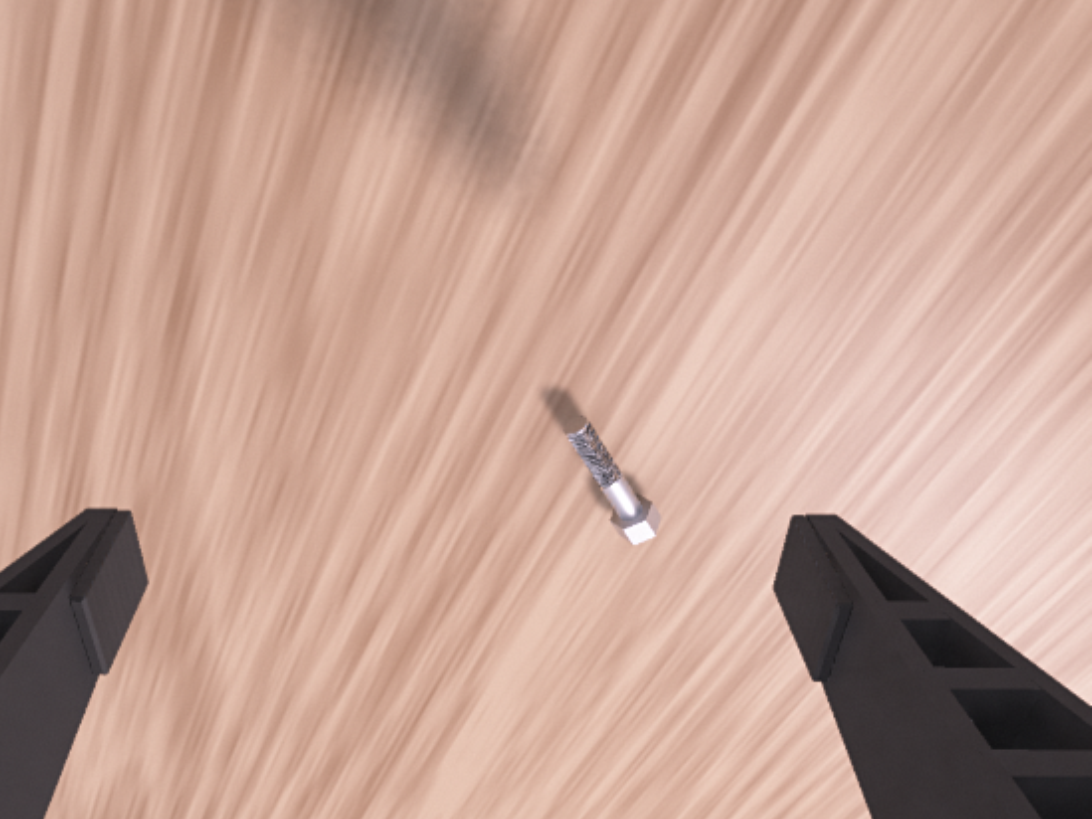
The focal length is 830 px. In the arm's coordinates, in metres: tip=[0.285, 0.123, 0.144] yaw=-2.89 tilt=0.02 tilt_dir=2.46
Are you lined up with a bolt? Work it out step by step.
Bolt: at (629, 505)
Where the gripper would land: (458, 372)
Gap right in the image ≈ 0.038 m
Gap up in the image ≈ -0.032 m
Image right, in the arm's axes = (cos(yaw), sin(yaw)) = (cos(-2.89), sin(-2.89)) = (-0.969, -0.249)
Image up, in the arm's axes = (-sin(yaw), cos(yaw)) = (0.249, -0.969)
Move = gap right × image right + gap up × image up = 0.038 × (-0.969, -0.249) + (-0.032) × (0.249, -0.969) = (-0.045, 0.022) m
Goal = tip + move = (0.285, 0.123) + (-0.045, 0.022) = (0.240, 0.145) m
Distance to move = √((-0.045)² + 0.022²) = 0.050 m
Lined up (within 0.02 m)? 0.050 ≥ 0.02, so no
